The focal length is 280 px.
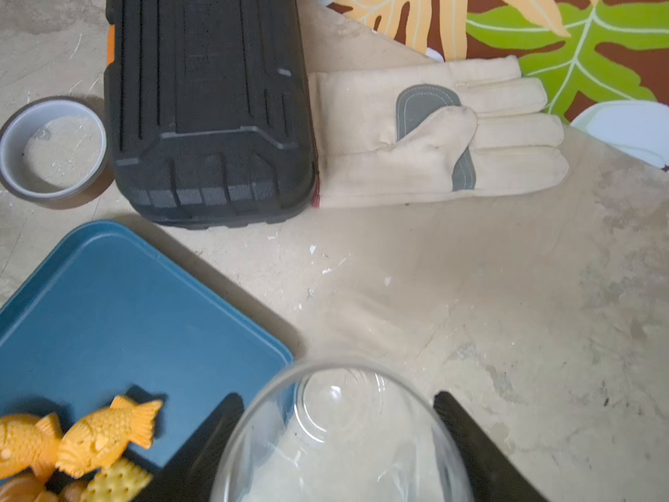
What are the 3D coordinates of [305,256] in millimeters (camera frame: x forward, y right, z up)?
(247, -26, -4)

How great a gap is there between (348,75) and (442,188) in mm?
138

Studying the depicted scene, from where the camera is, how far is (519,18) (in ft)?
0.836

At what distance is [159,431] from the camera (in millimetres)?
212

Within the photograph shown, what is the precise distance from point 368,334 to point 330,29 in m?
0.294

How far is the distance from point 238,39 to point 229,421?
0.758 ft

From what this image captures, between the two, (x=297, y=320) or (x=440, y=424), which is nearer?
(x=440, y=424)

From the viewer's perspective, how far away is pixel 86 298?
8.87 inches

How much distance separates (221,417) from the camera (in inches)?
3.17

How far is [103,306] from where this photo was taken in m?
0.225

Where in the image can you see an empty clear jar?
(327, 461)

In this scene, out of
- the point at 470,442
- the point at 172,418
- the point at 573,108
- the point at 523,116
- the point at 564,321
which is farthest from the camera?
the point at 573,108

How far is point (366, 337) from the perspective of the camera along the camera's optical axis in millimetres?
238

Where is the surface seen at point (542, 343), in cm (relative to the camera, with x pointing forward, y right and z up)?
(24.9, 18.4, -7.6)

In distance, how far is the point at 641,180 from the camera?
29.0cm

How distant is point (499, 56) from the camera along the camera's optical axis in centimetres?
28.9

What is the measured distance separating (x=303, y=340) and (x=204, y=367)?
7.9 cm

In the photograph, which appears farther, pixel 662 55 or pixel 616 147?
pixel 616 147
